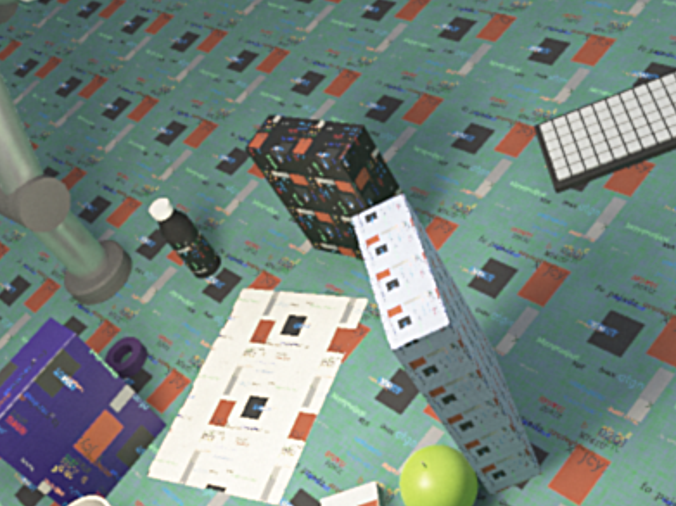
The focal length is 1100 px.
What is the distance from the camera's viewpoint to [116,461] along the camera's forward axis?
142.4cm

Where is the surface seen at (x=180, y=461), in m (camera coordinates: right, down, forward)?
(-0.200, 0.266, 1.415)

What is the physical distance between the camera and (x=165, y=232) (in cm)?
155.4

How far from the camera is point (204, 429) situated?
1.433m

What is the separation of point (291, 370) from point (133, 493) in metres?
0.252

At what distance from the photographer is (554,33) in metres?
1.635

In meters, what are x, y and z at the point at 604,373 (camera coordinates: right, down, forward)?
(0.296, 0.134, 1.230)

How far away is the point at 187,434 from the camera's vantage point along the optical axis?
1.440 meters

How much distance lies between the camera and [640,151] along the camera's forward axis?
139.5 centimetres

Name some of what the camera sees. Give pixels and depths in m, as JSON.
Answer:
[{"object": "box", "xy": [443, 346], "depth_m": 1.016}, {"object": "bottle", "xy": [185, 239], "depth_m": 1.563}]

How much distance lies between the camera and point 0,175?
1.537 m

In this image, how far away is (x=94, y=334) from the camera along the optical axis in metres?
1.648
